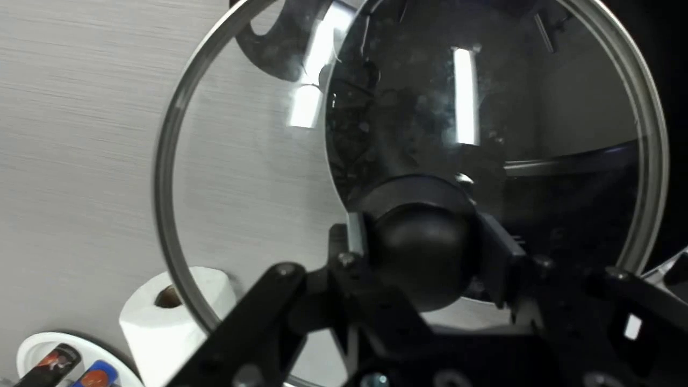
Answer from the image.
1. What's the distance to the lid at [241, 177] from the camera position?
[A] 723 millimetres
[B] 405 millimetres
[B] 405 millimetres
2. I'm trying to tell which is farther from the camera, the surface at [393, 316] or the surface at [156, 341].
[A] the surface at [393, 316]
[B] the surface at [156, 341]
[B] the surface at [156, 341]
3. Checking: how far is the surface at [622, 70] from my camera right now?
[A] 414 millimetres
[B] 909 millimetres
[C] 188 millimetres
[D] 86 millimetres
[C] 188 millimetres
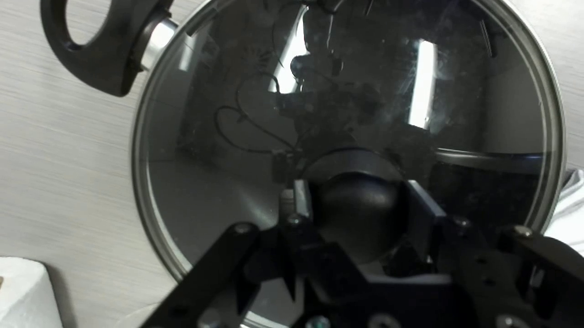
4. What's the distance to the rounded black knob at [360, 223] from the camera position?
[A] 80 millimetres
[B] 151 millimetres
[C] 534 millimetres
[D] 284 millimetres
[B] 151 millimetres
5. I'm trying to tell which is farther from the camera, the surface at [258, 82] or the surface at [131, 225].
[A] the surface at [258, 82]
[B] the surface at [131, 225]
[B] the surface at [131, 225]
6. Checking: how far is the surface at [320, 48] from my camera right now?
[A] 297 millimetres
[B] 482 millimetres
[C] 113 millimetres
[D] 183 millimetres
[D] 183 millimetres
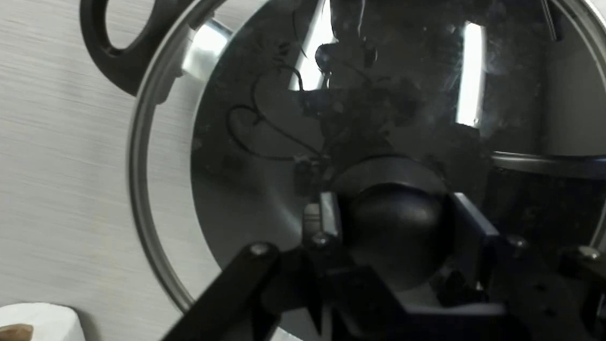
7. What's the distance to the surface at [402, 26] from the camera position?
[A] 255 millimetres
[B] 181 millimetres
[B] 181 millimetres
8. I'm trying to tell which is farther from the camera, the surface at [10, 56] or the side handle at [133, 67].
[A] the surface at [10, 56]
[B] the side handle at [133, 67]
[A] the surface at [10, 56]
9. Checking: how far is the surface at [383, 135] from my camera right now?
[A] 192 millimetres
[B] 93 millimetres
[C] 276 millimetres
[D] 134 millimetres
[A] 192 millimetres
